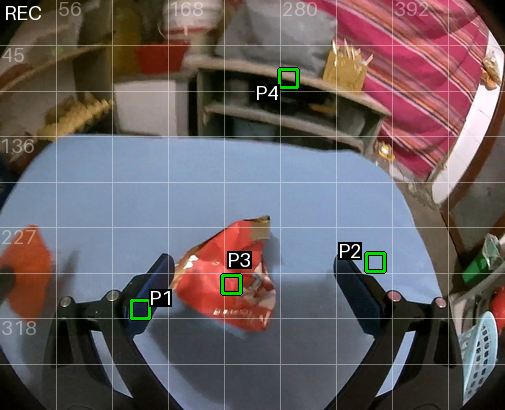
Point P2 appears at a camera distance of 16.9 centimeters.
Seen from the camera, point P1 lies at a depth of 6.4 centimeters.
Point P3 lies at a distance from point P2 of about 15.2 centimeters.
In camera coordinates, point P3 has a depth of 12.2 centimeters.
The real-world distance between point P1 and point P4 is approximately 73.1 centimeters.
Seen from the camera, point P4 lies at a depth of 58.3 centimeters.
